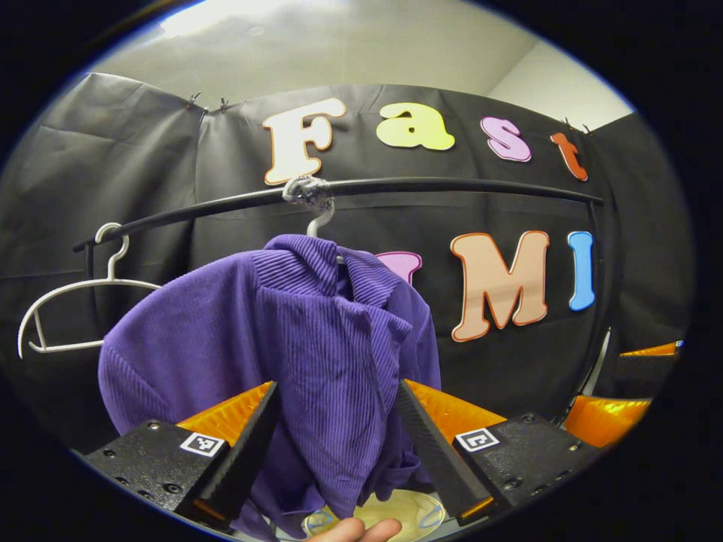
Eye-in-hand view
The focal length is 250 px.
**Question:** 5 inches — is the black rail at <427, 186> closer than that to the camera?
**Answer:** no

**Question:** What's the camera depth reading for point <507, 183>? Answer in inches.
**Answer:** 9.7

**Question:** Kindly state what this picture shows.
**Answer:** The picture shows a robotic gripper in front of a purple garment hanging on a rail, with colourful letters mounted on a black backdrop.

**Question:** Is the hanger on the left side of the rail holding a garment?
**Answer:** No, that hanger is empty.

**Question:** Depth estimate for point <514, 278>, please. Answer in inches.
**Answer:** 20.7

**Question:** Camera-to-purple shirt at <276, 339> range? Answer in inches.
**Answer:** 6.4

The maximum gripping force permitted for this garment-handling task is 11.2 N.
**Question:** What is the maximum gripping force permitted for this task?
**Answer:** The maximum permitted gripping force is 11.2 N.

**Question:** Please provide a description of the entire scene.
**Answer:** A purple ribbed garment with a collar hangs from a dark horizontal rail, with an empty white hanger to its left. Behind it, black sheeting covers the wall and carries large colourful letters. Two black and orange gripper fingers extend into the foreground, and a person's fingertips are visible at the bottom edge.

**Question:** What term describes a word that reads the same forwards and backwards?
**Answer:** A palindrome

